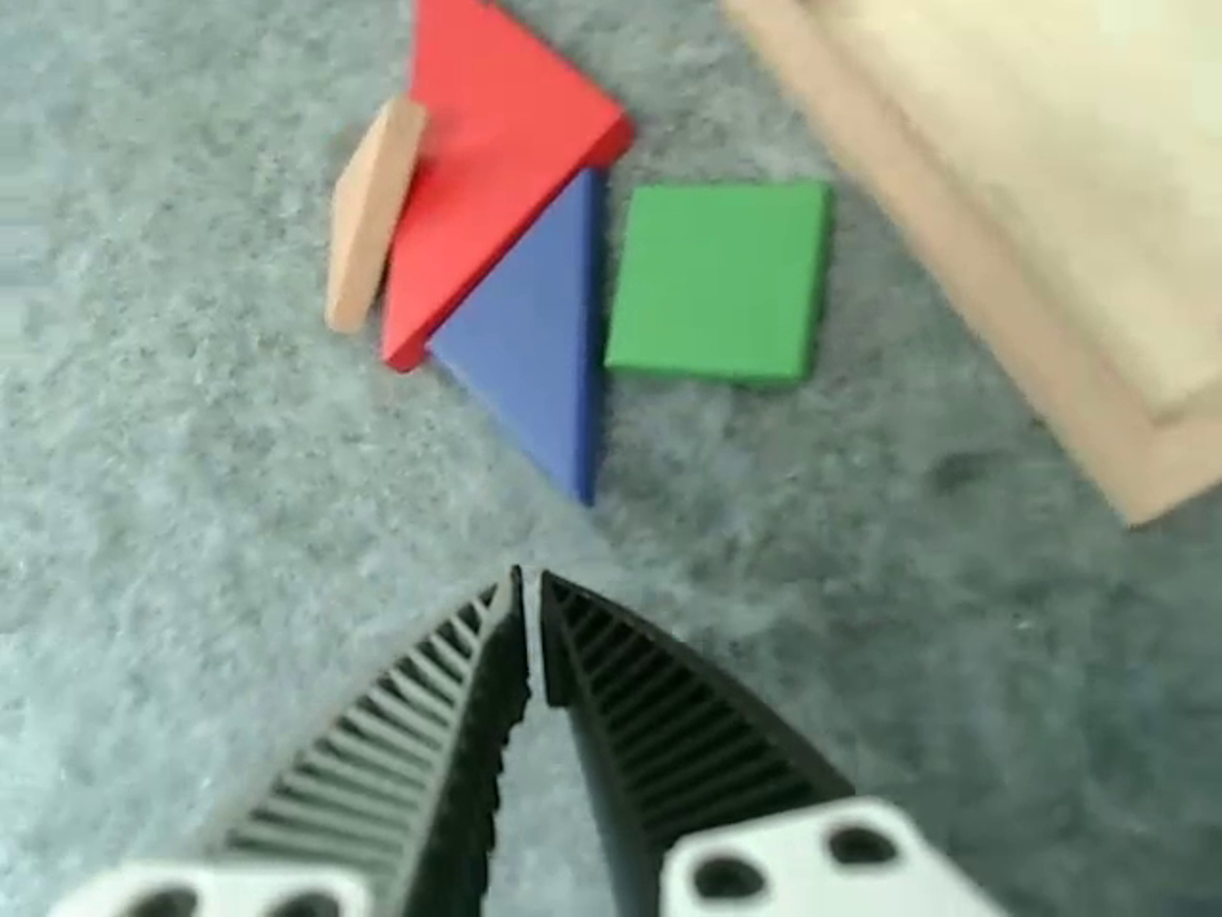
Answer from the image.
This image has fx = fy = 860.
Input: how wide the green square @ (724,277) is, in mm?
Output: ~36 millimetres
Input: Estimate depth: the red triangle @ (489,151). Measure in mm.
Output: ~167 millimetres
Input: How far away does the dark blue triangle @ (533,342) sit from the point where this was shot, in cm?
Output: ~15.7 centimetres
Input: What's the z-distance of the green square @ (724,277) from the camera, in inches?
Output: ~5.8 inches
